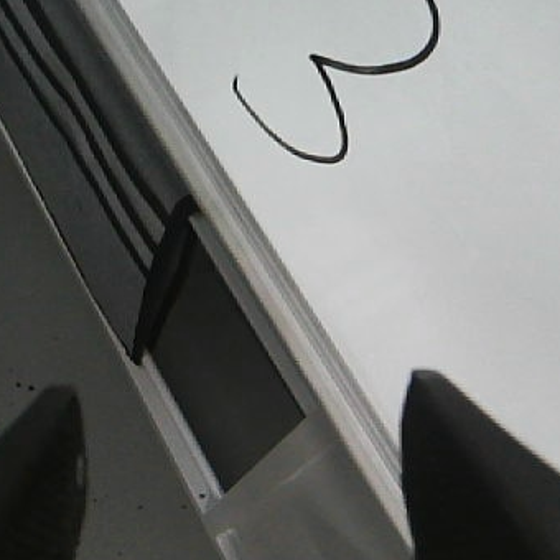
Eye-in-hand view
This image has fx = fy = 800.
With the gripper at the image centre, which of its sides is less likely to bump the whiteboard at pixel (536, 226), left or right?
left
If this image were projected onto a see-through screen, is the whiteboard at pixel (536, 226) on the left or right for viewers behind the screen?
left
